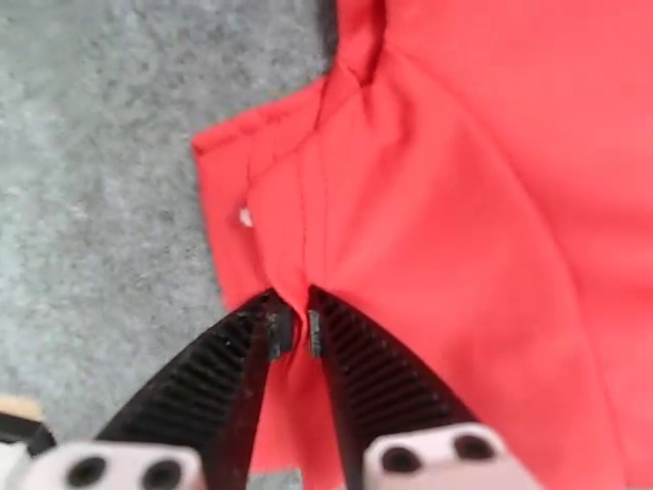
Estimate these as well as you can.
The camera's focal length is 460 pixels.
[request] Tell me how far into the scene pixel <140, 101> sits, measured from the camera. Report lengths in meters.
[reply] About 0.103 meters.
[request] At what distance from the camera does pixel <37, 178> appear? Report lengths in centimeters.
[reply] About 11.1 centimeters.
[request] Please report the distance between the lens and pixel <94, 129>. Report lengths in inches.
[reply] About 4.2 inches.
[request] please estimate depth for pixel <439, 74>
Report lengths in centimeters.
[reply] About 9.9 centimeters.
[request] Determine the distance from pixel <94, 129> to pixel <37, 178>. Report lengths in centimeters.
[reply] About 2.0 centimeters.
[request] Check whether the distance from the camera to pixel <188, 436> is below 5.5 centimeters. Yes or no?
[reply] No.
